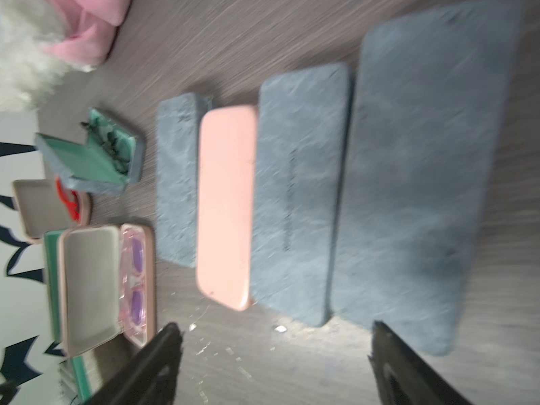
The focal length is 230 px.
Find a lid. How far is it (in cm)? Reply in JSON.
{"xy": [99, 302], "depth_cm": 34.5}
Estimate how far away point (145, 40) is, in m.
0.324
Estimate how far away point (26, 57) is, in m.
0.301
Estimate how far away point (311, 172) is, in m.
0.153
